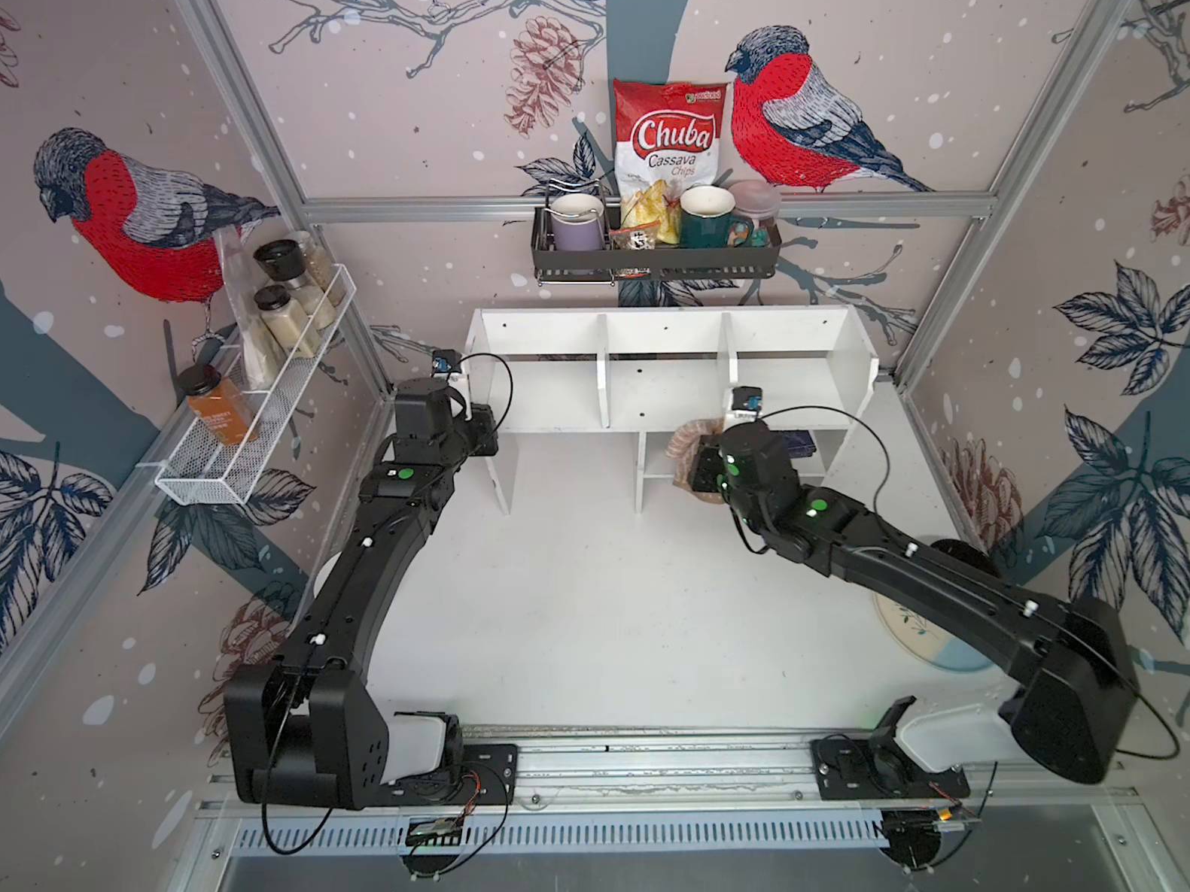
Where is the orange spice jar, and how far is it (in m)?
(223, 409), 0.674 m
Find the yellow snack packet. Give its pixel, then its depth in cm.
(651, 214), 86.2 cm
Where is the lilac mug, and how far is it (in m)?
(578, 217), 0.805 m
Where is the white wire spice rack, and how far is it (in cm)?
(213, 465), 70.1 cm
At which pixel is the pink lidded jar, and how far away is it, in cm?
(758, 200), 86.0 cm
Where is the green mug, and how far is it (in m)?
(707, 216), 0.815 m
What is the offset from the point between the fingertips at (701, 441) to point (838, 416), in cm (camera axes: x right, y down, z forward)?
15.9, -3.5, -10.6
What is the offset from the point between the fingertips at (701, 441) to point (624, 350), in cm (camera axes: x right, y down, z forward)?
-11.3, -14.4, 7.4
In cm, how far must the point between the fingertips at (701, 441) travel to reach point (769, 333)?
21.4
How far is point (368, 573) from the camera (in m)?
0.486
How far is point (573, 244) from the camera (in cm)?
84.8
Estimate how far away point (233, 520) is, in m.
0.805
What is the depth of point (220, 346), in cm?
77.7
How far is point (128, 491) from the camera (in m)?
0.615
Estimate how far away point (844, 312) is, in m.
0.838
